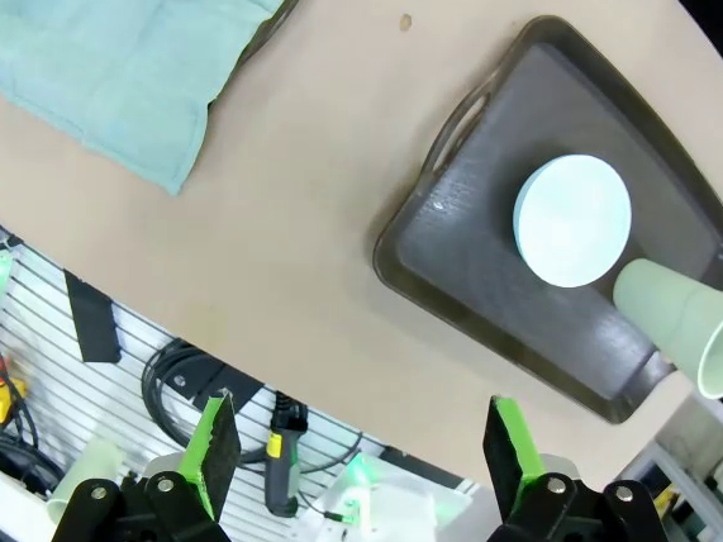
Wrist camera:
Question: does the camera sit more than 7 in from pixel (138, 213)
Answer: yes

Question: camera to pixel (640, 447) distance pls
No need to be exact.
Answer: It's roughly 21 in from the lens.

Question: Guess how far pixel (19, 457) is from the lens. No need to be exact.
Answer: Approximately 23 in.

Question: Depth reading at pixel (472, 452)? No need to be exact.
Answer: I'd say 20 in.

Question: distance pixel (19, 457) and pixel (640, 447)
No need to be exact.
Answer: I'd say 39 in.

Question: Along the viewing direction, how far away is pixel (448, 346)? No need to be exact.
Answer: Estimated at 18 in.

Question: the depth at pixel (578, 124)? No need to be exact.
Answer: I'd say 15 in.

Question: From the camera, how far is pixel (201, 161)? No need to be exact.
Answer: Roughly 15 in.

